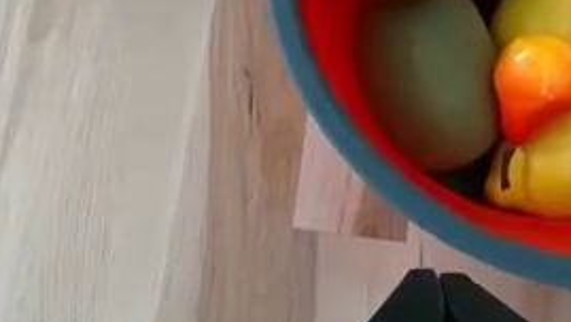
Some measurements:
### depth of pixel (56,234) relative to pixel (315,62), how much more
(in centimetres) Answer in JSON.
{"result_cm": 6.7}

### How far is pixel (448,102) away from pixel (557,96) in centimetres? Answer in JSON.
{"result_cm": 3.5}

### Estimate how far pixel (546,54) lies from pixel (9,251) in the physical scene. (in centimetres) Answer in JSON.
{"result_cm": 20.2}

